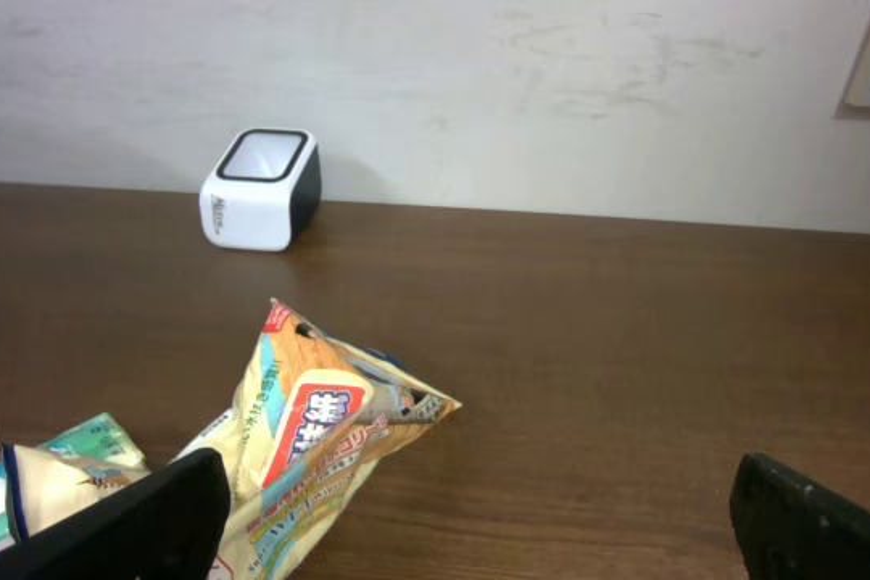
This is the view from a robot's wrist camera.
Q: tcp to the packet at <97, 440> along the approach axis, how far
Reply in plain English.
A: Ignoring sideways offset, the packet at <97, 440> is ahead of the fingertips along the gripper's axis by 5.5 inches.
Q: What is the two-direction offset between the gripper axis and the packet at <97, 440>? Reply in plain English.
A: To line the gripper up with the packet at <97, 440> in its own frame, it should move 7.8 inches to the left and 4.4 inches down.
